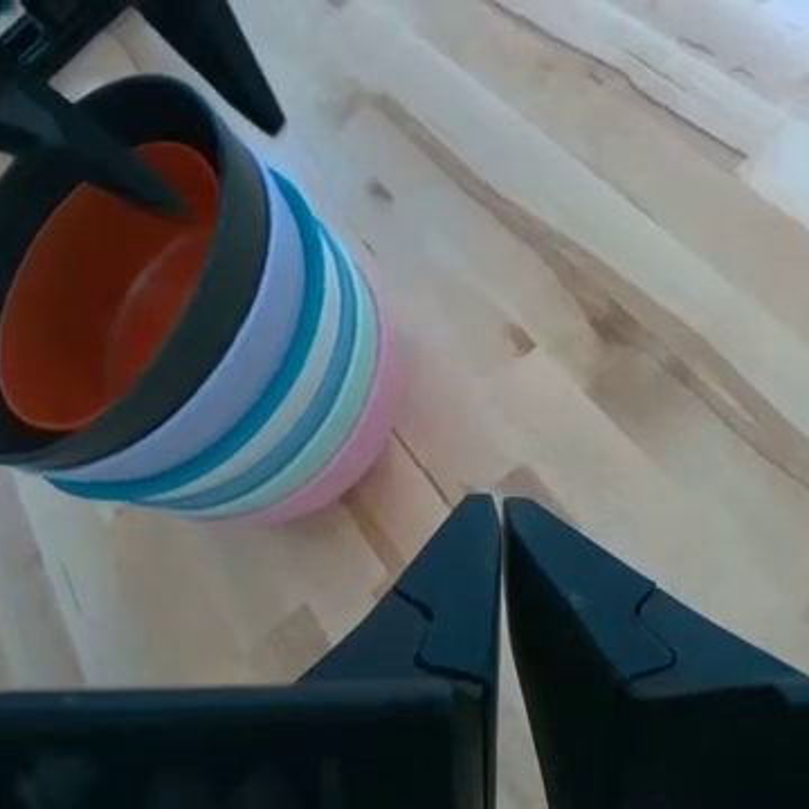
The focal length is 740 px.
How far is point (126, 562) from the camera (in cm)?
42.1
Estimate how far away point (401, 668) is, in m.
0.06
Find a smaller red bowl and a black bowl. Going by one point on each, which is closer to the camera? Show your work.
Smaller red bowl: pixel (102, 288), depth ≈ 32.2 cm
Black bowl: pixel (147, 108), depth ≈ 27.9 cm
Compare the depths: 27.9 < 32.2
Closer: black bowl
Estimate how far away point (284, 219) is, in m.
0.26
